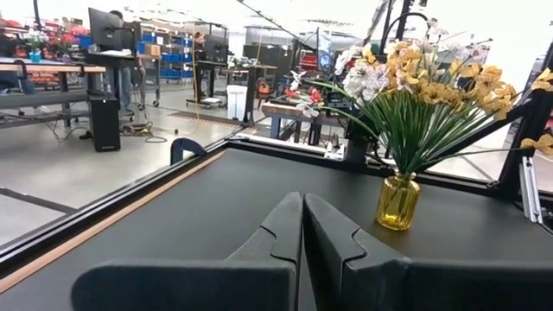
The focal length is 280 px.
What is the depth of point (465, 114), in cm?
40.0
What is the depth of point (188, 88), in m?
5.807
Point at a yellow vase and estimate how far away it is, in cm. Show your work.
Position in the image: (397, 200)
Edge pixels: (390, 229), (404, 177)
Apparent span = sqrt((404 - 390)^2 + (229 - 177)^2) = 54 px
Actual span: about 9.5 cm
Depth = focal length * actual span / apparent span = 280 * 9.5 / 54 = 49.3 cm
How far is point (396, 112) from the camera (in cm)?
39.9
